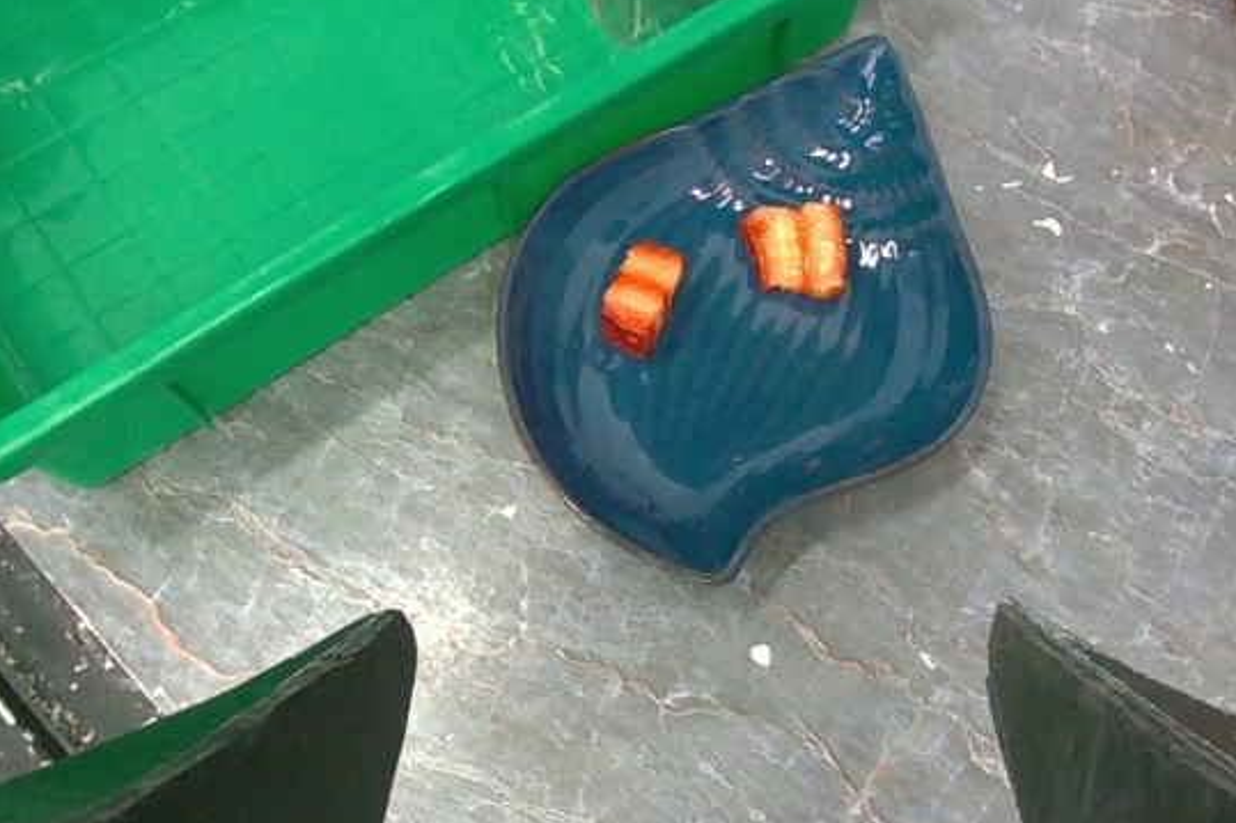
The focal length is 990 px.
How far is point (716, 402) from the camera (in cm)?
34.4
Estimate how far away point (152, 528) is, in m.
0.332
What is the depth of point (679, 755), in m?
0.317
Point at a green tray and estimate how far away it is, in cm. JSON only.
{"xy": [120, 170], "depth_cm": 37.1}
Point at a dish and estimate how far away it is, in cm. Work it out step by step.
Location: (794, 393)
Endpoints: (522, 435), (961, 232)
Size in the image = sqrt((961 - 522)^2 + (435 - 232)^2) = 484 px
Physical size ≈ 16.7 cm
Depth = focal length * physical size / size in the image = 990 * 16.7 / 484 = 34.2 cm
